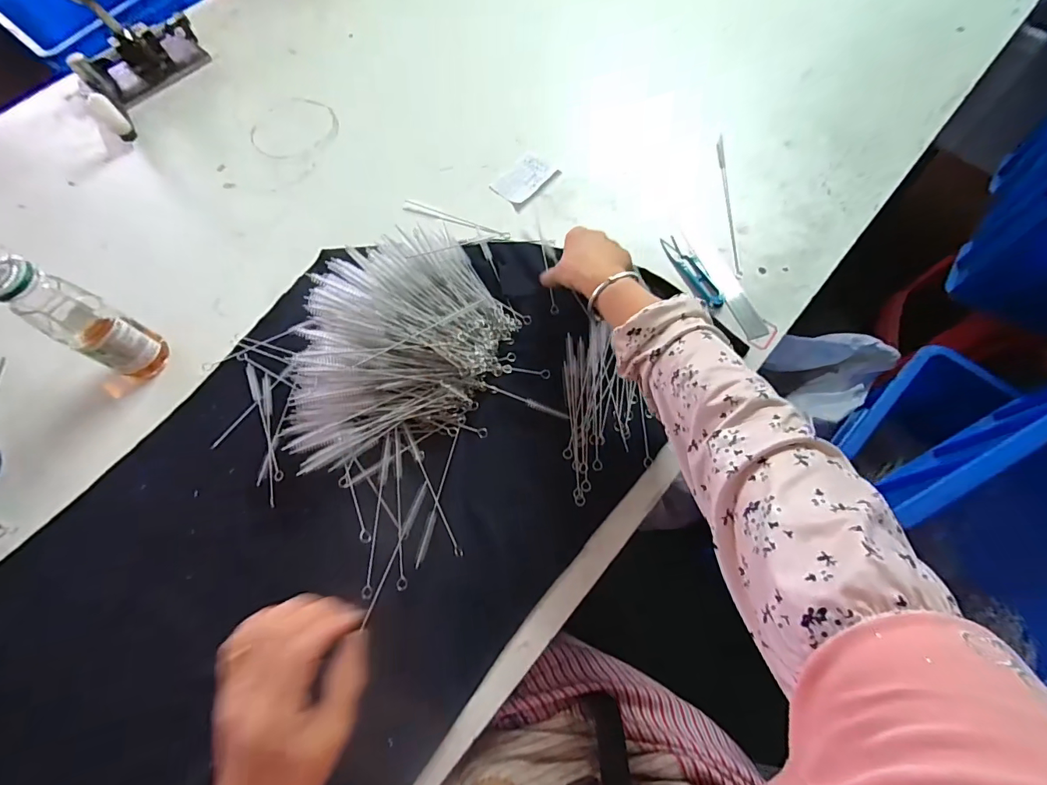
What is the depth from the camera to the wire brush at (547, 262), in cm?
58.0
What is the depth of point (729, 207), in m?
0.610
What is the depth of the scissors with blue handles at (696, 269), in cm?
56.9
